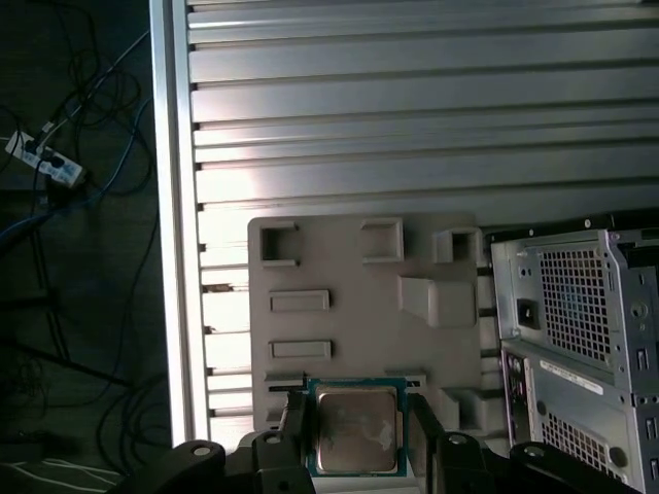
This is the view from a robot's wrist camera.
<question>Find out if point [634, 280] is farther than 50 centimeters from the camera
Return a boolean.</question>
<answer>False</answer>
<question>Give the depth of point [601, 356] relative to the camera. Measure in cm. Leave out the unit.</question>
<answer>26.5</answer>
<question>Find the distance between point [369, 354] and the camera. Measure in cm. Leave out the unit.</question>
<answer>38.7</answer>
